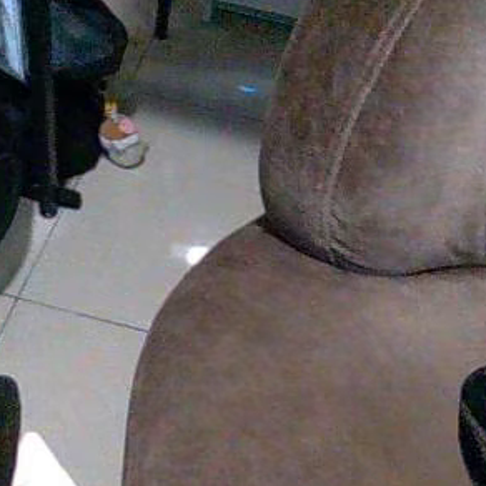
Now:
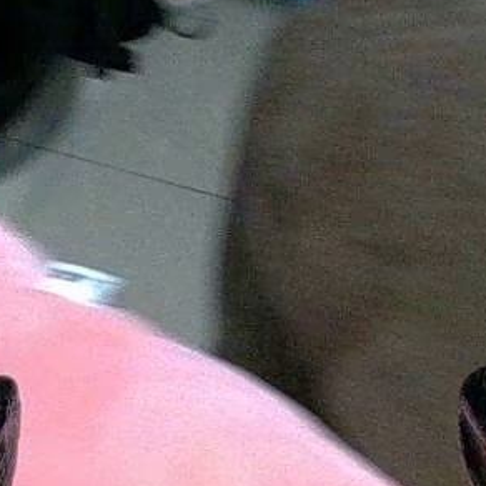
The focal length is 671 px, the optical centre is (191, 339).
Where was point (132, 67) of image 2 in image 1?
[76, 203]
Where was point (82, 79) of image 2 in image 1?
[33, 218]
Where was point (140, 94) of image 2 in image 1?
[84, 230]
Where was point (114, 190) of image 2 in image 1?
[62, 330]
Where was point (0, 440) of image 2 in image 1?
on the gripper
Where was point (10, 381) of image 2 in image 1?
on the gripper
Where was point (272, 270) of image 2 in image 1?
out of view
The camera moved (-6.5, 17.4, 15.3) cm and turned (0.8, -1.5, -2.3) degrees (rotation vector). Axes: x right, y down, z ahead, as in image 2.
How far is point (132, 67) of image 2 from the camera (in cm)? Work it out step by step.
Same point in image 1: (76, 203)
Lens distortion: small
Without the rotation = (76, 203) rotated by (-0.8, 1.5, 2.3) degrees = (100, 209)
Parallax in y = 209 - 67 = 142 px
Pixels from centre = 209 - 339 = -130 px
Depth = (focal length * move down - pixels from centre * move ahead) / parallax = (671 * 17.4 - (-130) * 15.3) / 142 = (11675.4 - (-1989)) / 142 = 13664.4 / 142 = 96.2 cm
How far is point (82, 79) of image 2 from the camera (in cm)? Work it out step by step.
Same point in image 1: (33, 218)
Lens distortion: small
Without the rotation = (33, 218) rotated by (-0.8, 1.5, 2.3) degrees = (57, 222)
Parallax in y = 222 - 79 = 143 px
Pixels from centre = 222 - 339 = -117 px
Depth = (focal length * move down - pixels from centre * move ahead) / parallax = (671 * 17.4 - (-117) * 15.3) / 143 = (11675.4 - (-1790.1)) / 143 = 13465.5 / 143 = 94.2 cm
